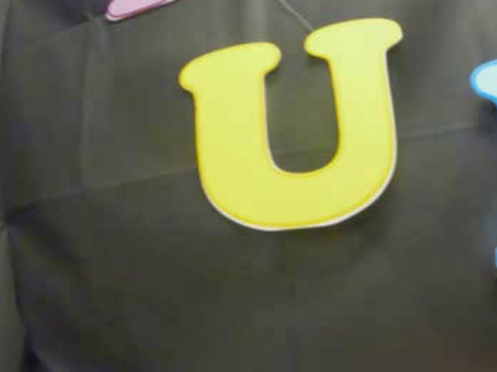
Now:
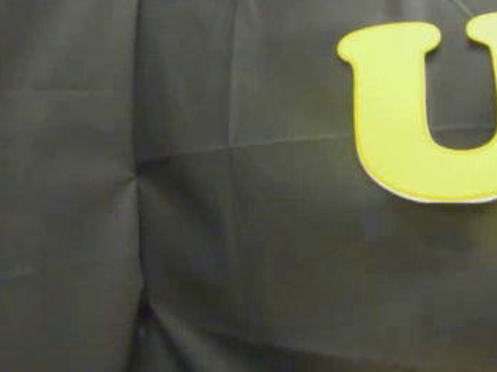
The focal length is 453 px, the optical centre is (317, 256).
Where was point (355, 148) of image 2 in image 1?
[201, 180]
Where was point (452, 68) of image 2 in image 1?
[293, 87]
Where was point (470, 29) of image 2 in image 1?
[309, 44]
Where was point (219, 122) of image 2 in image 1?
[75, 163]
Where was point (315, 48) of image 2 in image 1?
[161, 80]
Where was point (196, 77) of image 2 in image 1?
[53, 118]
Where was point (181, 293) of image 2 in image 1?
[60, 338]
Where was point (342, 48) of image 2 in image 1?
[184, 78]
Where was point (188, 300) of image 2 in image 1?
[67, 344]
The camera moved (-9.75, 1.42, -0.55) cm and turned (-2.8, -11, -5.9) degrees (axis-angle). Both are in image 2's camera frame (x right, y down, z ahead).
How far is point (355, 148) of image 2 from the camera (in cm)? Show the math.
Same point in image 1: (201, 180)
Lens distortion: too large to triangulate
Depth ≈ 74.5 cm
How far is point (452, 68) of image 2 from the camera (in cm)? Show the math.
Same point in image 1: (293, 87)
Lens distortion: too large to triangulate
Depth ≈ 66.7 cm
